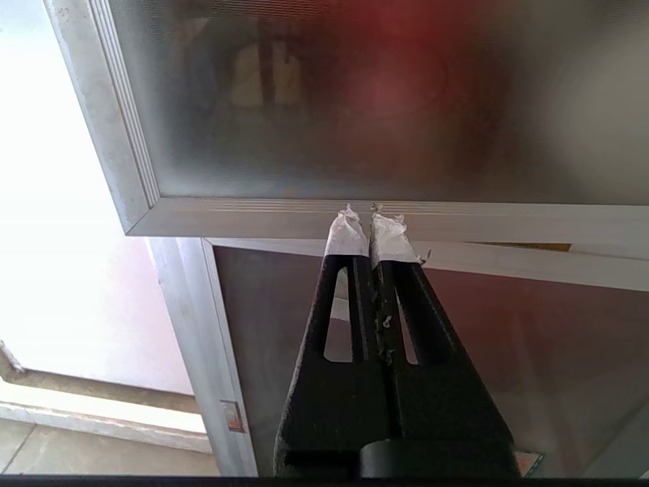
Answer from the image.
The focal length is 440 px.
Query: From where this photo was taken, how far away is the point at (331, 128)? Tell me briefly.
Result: The depth is 13.2 in.
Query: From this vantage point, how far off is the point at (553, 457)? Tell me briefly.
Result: Close to 22.7 in.
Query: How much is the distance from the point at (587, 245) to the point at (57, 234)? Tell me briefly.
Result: I'd say 31.3 in.
